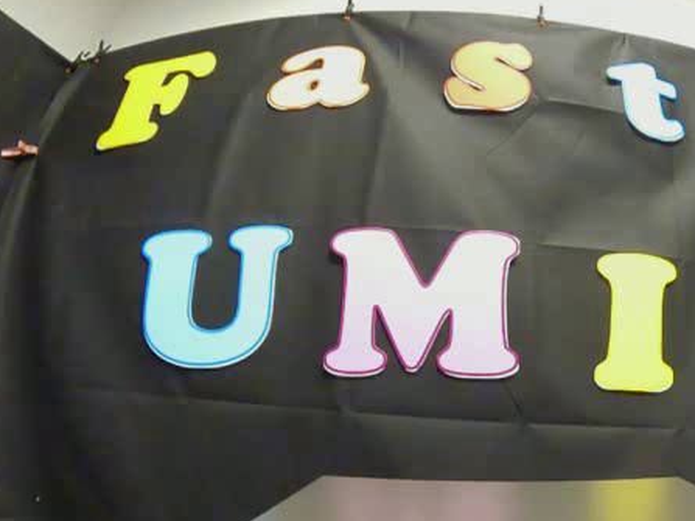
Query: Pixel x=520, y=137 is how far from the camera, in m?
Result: 1.015
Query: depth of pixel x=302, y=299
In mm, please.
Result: 965
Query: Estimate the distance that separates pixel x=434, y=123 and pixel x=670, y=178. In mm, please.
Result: 519
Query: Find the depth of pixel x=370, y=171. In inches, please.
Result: 40.8
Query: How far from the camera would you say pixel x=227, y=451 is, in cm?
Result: 88.4
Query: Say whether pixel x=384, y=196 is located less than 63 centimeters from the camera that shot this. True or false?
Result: False
